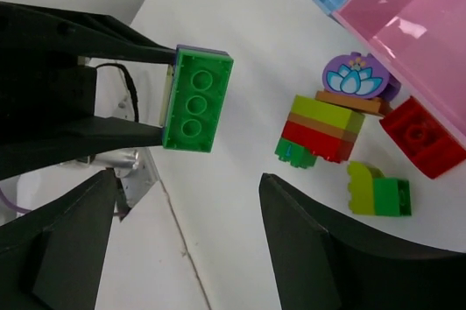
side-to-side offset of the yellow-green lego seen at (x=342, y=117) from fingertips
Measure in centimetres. 14.4 to the right
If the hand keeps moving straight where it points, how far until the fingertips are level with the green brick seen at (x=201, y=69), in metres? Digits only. 0.077
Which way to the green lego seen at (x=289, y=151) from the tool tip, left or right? right
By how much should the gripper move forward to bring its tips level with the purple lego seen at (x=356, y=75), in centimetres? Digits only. 16.3
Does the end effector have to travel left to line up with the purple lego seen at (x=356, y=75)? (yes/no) no
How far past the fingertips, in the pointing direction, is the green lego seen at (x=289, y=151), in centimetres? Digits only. 13.5
